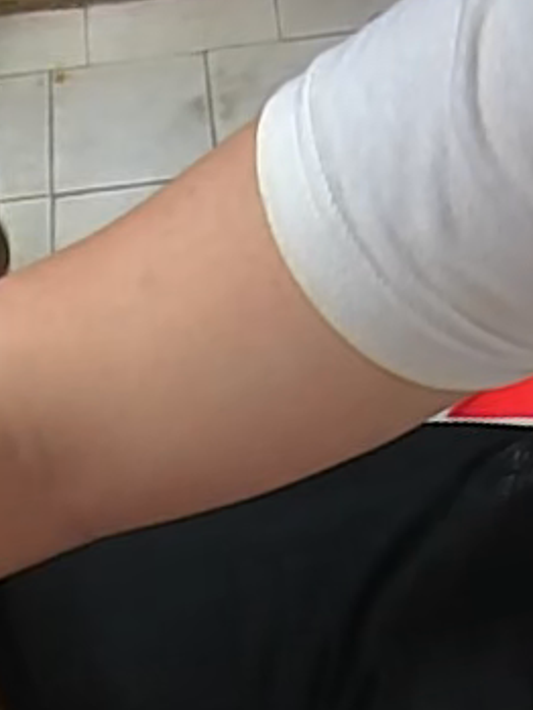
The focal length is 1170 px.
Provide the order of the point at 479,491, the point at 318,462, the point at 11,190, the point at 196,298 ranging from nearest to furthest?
the point at 196,298
the point at 318,462
the point at 479,491
the point at 11,190

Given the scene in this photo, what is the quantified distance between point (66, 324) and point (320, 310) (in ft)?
0.252

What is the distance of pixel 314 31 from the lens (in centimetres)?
159.9

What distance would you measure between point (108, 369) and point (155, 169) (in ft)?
3.948

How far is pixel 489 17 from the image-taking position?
0.272 metres

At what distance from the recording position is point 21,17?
1.640 meters

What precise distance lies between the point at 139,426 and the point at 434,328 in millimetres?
88

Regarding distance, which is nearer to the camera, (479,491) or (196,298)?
(196,298)

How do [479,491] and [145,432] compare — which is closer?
[145,432]

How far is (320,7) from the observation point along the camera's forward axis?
62.93 inches

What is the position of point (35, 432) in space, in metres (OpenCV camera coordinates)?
(-0.066, 0.022, 0.334)

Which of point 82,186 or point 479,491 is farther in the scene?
point 82,186

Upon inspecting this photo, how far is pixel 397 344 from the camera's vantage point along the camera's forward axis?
0.987 ft

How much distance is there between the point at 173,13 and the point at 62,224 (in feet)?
1.258

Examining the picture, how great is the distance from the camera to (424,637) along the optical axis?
449mm

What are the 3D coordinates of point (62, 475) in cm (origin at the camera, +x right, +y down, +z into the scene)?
(-6.0, 3.5, 34.5)

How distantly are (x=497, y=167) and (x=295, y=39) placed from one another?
1.361 metres

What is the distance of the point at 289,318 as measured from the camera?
30.4cm

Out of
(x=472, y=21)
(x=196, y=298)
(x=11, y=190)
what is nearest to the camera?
(x=472, y=21)

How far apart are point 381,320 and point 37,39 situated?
143.6cm

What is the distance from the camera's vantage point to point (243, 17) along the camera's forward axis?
1.619 m

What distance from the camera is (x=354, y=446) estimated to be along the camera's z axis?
1.114 ft

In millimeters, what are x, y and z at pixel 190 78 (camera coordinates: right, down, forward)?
(-100, -365, 1555)
